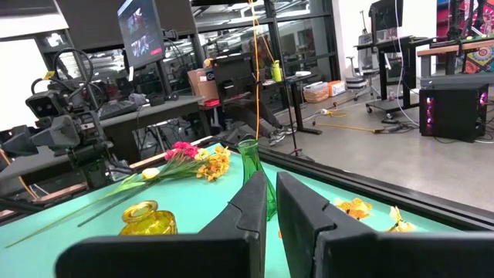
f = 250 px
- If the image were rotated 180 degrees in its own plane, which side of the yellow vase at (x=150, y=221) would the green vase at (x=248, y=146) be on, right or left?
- left
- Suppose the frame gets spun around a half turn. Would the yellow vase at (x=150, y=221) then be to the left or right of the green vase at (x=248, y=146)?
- right
